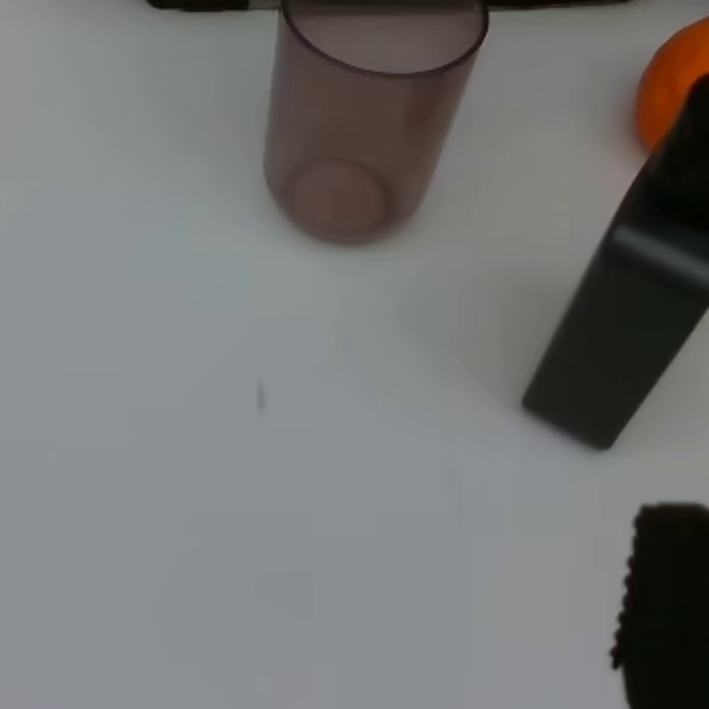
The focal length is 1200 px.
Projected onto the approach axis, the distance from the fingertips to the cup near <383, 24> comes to 30 cm.
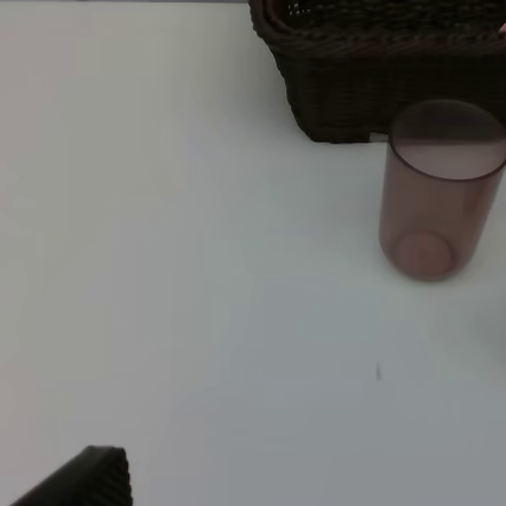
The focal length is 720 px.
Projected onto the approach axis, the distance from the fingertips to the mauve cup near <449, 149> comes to 30 cm.
